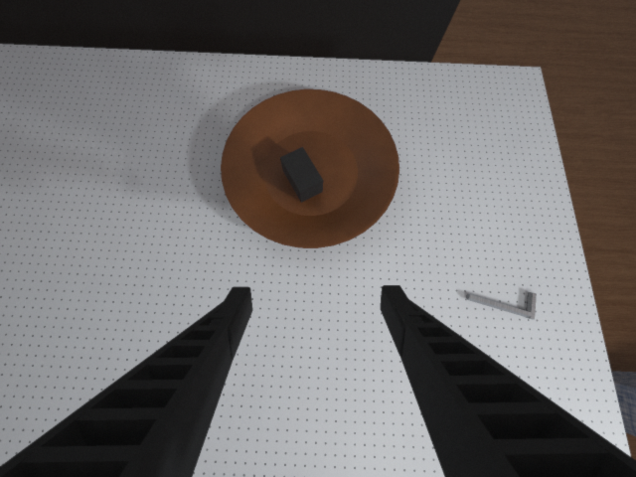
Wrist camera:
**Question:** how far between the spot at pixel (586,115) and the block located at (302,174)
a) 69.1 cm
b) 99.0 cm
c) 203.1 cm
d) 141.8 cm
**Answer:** c

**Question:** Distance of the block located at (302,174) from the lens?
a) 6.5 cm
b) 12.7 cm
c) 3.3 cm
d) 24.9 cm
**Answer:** d

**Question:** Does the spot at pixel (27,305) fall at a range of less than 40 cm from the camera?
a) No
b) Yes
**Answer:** b

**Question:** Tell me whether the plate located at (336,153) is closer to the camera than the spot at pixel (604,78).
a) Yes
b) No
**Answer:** a

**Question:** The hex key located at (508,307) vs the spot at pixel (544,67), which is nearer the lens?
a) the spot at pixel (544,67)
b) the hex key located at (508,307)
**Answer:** b

